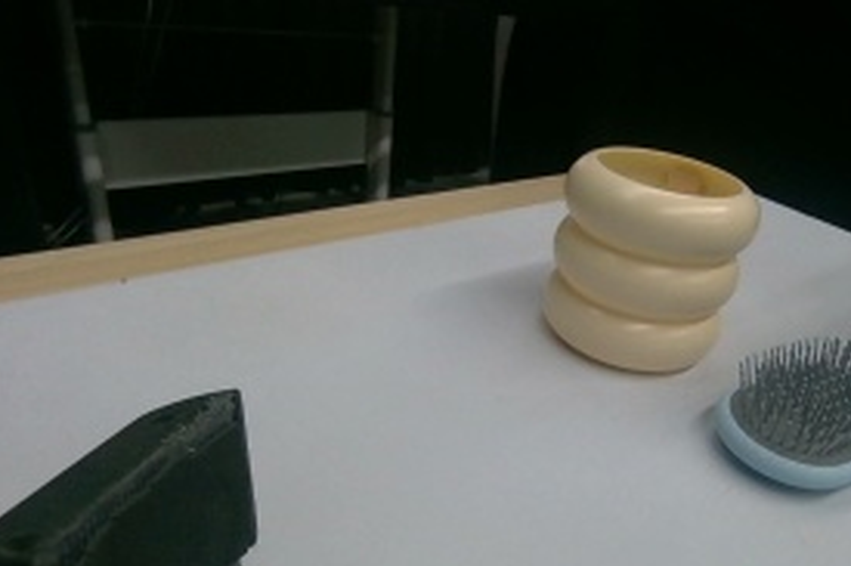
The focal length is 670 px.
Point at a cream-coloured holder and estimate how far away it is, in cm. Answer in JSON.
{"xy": [654, 233], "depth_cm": 31.9}
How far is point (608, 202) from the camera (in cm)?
32.4
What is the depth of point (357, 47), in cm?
176.0
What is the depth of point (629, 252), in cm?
32.9
